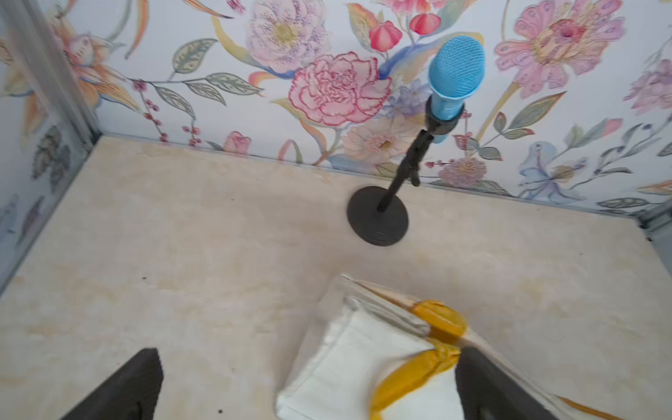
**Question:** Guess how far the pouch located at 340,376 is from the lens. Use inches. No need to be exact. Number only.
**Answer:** 11

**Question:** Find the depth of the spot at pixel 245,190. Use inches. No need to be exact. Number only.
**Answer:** 20

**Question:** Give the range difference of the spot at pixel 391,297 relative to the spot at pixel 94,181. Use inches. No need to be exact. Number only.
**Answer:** -8

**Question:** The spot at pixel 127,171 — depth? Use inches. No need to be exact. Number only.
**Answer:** 19

